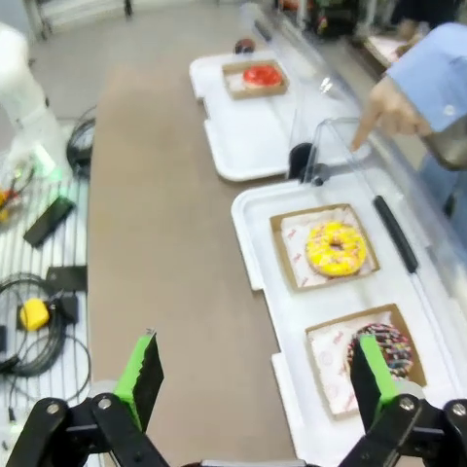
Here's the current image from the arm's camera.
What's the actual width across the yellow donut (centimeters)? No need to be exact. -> about 9 cm
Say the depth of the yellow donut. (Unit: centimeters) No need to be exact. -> about 54 cm
